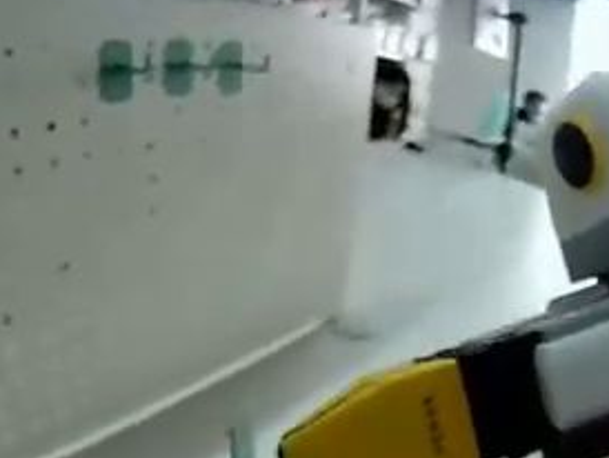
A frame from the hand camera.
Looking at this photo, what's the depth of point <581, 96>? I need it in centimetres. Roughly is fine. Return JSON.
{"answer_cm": 14}

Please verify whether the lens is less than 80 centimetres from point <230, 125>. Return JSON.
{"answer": true}

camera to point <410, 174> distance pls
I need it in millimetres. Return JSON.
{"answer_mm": 1575}

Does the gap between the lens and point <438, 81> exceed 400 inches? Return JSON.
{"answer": false}

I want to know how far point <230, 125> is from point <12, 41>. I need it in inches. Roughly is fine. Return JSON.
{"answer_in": 8}

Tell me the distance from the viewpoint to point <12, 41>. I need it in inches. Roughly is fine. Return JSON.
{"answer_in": 9}

